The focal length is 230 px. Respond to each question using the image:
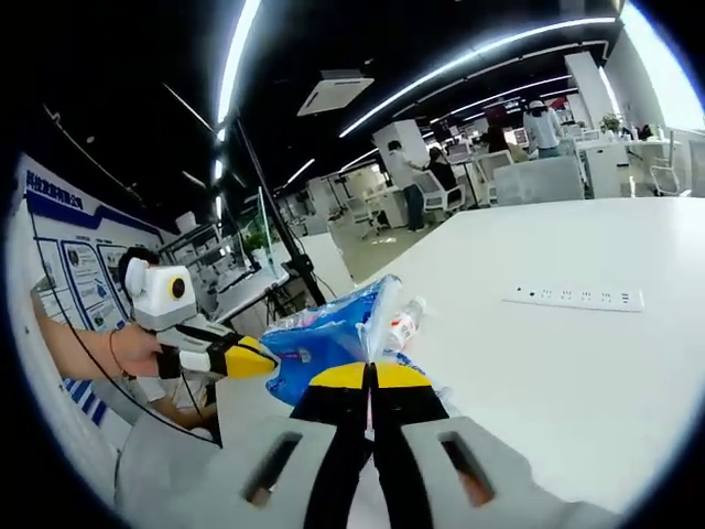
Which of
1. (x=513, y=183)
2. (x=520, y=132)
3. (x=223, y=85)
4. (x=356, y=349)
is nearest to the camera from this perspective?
(x=356, y=349)

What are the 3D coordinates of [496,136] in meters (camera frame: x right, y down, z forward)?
(1.460, -1.344, 2.018)

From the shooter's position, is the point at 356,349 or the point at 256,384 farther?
the point at 256,384

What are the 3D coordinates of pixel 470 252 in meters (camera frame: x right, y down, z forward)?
(0.310, -0.014, 0.628)

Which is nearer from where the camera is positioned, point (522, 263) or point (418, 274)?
point (522, 263)

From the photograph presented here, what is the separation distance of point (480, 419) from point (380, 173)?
5548mm

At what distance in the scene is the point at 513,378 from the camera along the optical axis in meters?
0.229

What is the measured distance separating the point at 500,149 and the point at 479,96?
376.4 centimetres

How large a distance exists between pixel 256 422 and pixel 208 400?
27.09 inches

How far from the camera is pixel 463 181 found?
3.306 metres

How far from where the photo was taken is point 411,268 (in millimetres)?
707

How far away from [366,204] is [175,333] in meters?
4.905

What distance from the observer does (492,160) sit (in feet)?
6.633

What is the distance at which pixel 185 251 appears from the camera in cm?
412.4

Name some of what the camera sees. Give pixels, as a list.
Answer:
- built-in power strip [574,298]
- wall board [72,265]

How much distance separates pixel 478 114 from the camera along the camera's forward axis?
438.7 centimetres

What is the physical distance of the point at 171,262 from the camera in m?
3.800

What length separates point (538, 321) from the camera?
0.290 m
